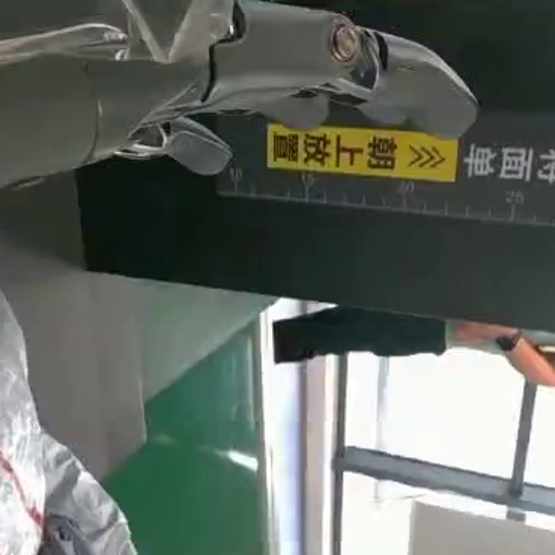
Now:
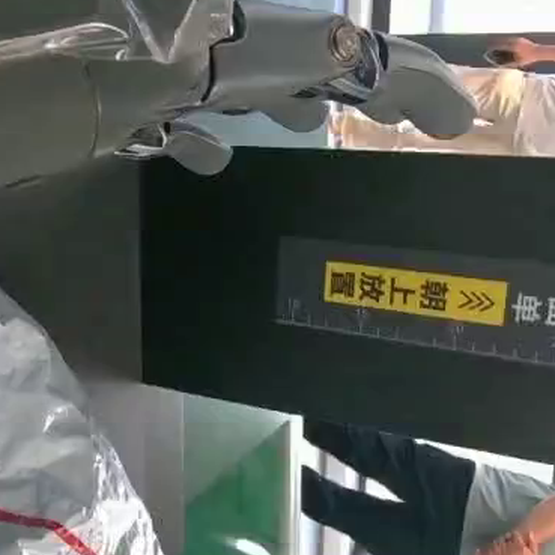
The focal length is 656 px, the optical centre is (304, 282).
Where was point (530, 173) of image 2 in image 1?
[481, 10]
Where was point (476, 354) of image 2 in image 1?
[427, 214]
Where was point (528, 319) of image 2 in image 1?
[481, 173]
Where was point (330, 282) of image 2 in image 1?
[272, 146]
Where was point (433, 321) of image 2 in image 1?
[382, 181]
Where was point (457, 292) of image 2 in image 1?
[407, 148]
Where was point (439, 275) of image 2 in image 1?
[387, 131]
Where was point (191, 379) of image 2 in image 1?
[135, 263]
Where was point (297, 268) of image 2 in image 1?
[238, 135]
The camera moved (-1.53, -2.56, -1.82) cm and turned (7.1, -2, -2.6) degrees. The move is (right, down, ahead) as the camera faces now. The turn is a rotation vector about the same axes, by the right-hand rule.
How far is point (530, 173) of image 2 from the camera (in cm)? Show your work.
In image 1: (481, 10)
Lens distortion: small
With the camera's turn undone = (481, 10) rotated by (-7.1, 2, 2.6) degrees = (508, 107)
Shift in y = 107 - 173 = -66 px
Pixels from centre = 107 - 282 = -175 px
Depth = (focal length * move down - pixels from centre * move ahead) / shift = (656 * (-2.56) - (-175) * (-1.82)) / (-66) = (-1679.36 - 318.5) / (-66) = -1997.86 / (-66) = 30.3 cm
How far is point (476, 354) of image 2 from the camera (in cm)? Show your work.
In image 1: (427, 214)
Lens distortion: small
With the camera's turn undone = (427, 214) rotated by (-7.1, 2, 2.6) degrees = (451, 301)
Shift in y = 301 - 354 = -53 px
Pixels from centre = 301 - 282 = 19 px
Depth = (focal length * move down - pixels from centre * move ahead) / shift = (656 * (-2.56) - 19 * (-1.82)) / (-53) = (-1679.36 - (-34.58)) / (-53) = -1644.78 / (-53) = 31.0 cm
